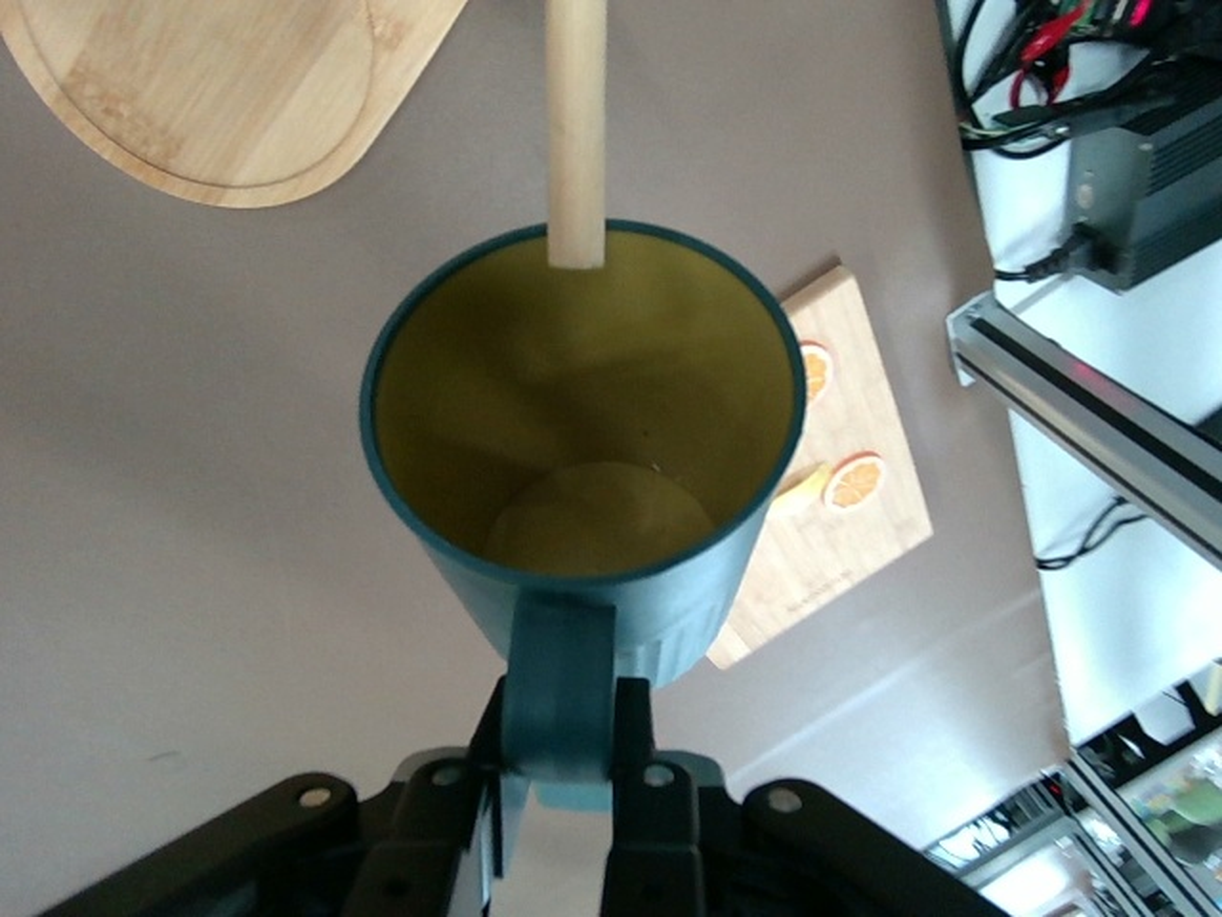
From the image, the width of the cup is estimated at 72 mm.
